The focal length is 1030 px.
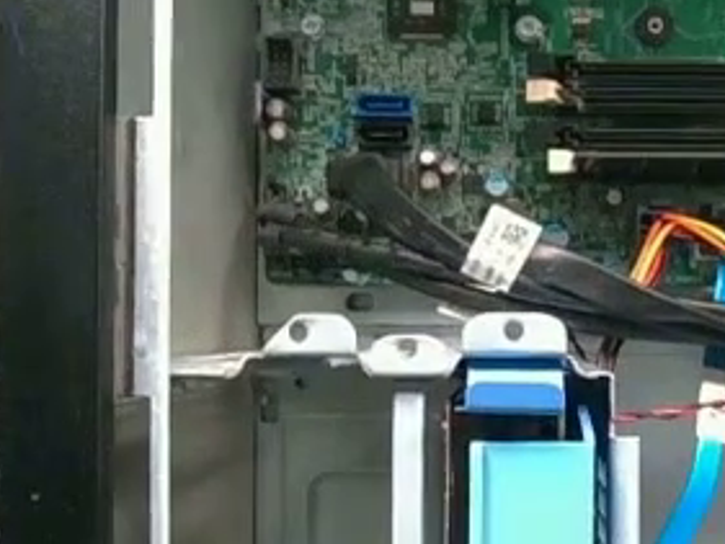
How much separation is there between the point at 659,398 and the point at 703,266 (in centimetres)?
4.1

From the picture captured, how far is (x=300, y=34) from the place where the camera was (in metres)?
0.32

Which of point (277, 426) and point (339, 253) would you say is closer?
point (339, 253)

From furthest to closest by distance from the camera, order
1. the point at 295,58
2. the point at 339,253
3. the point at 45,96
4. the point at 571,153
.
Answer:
the point at 295,58 > the point at 571,153 > the point at 339,253 > the point at 45,96

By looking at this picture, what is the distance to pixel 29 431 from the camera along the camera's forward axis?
0.536 feet

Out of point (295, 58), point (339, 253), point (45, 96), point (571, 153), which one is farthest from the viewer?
point (295, 58)

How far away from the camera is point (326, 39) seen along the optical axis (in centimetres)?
32.1

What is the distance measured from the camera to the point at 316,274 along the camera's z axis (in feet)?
1.03

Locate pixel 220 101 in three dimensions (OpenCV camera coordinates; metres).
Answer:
(-0.037, -0.045, 0.284)

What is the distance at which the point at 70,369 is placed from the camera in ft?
0.53

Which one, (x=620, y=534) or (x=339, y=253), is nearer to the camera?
(x=620, y=534)

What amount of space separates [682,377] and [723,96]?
0.290ft

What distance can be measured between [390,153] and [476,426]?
15.6 centimetres

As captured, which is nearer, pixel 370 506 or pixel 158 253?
pixel 158 253

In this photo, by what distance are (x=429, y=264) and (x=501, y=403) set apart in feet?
0.30

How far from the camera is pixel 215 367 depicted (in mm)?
179

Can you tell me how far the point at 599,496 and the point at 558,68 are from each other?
0.516 ft

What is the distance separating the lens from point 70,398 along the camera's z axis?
16.3 cm

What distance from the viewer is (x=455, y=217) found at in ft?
1.02

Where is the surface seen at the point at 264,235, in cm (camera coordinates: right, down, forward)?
(-2.6, -1.0, 29.2)

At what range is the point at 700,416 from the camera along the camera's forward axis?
25.2 cm

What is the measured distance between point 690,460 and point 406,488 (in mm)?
164

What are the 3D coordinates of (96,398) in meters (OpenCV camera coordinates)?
(-0.040, 0.019, 0.162)
